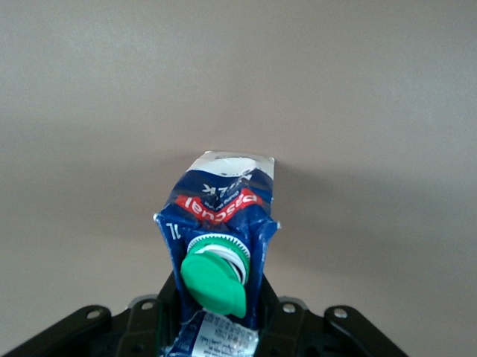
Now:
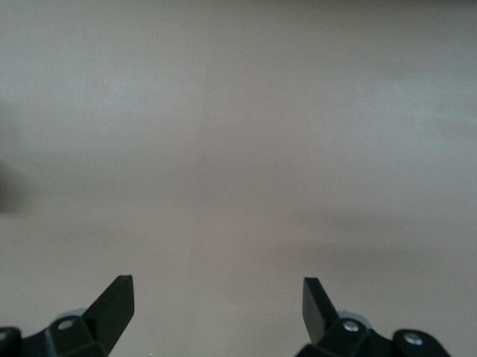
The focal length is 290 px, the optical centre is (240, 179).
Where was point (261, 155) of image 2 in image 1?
[324, 182]
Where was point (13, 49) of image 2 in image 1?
out of view
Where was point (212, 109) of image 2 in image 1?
[244, 93]
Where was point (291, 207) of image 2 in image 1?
[364, 272]
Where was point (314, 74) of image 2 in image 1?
[450, 35]
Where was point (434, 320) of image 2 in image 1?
out of view
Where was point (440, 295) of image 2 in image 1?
out of view
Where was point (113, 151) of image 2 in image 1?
[67, 155]
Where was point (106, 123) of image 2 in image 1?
[55, 106]
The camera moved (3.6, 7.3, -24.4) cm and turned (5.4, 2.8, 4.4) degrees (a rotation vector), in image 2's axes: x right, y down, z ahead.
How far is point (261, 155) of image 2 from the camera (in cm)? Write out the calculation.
Same point in image 1: (324, 182)
Lens distortion: small
With the camera's turn undone = (324, 182) rotated by (-5.4, -2.8, -4.4) degrees = (310, 203)
Disparity in x = 310 − 261 = 49 px
Pixels from centre = 310 − 240 = 70 px
Depth = (focal length × move right − pixels from centre × move ahead) / disparity = (290 × 3.6 − 70 × (-24.4)) / 49 = (1044 − (-1708)) / 49 = 2752 / 49 = 56.2 cm
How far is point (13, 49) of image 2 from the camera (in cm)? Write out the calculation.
Same point in image 1: out of view, so can't triangulate
Depth by eye ≈ 53.0 cm
